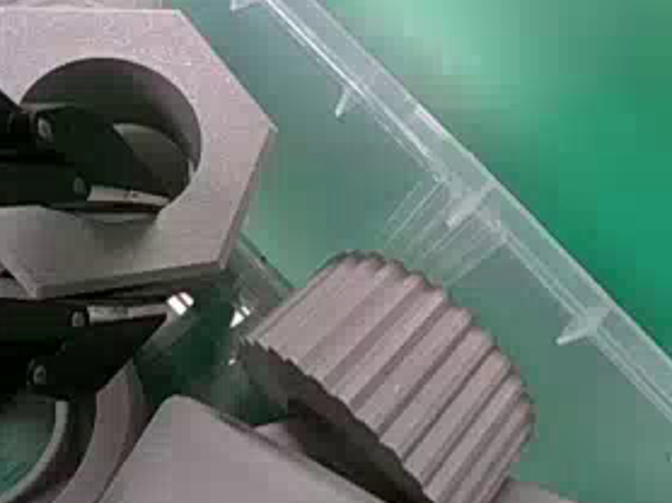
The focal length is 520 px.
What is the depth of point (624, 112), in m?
0.403
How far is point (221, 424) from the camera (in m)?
0.109
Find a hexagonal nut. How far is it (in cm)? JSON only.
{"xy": [146, 61], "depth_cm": 14.9}
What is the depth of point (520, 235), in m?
0.145
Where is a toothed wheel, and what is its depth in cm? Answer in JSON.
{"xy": [368, 354], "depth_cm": 15.4}
